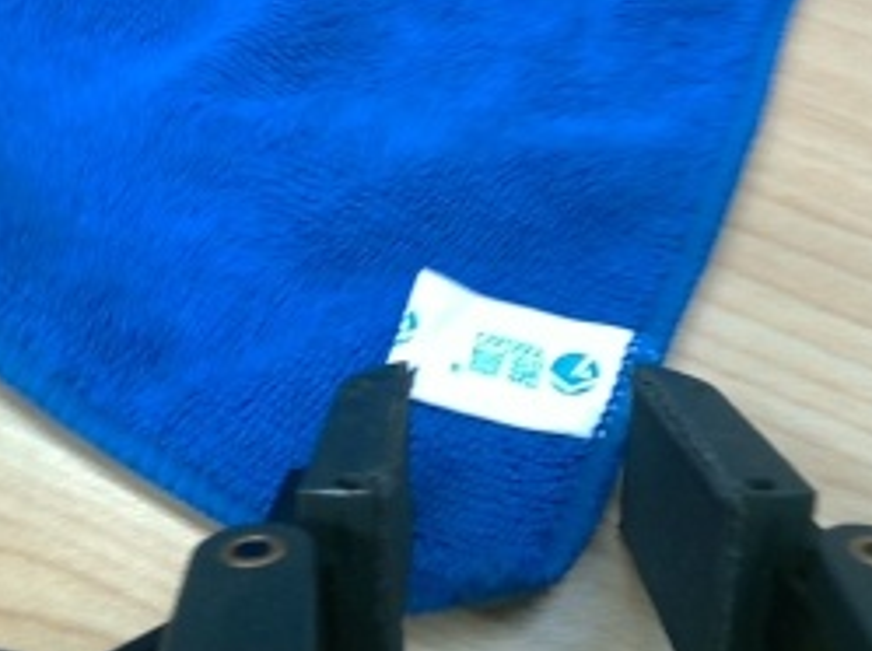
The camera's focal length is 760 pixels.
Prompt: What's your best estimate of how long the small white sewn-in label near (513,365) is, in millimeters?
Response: 30 mm

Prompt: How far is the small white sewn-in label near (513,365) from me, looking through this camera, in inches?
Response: 4.0 in

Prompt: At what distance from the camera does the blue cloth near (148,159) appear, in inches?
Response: 4.9 in

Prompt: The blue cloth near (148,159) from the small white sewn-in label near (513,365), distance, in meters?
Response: 0.072 m

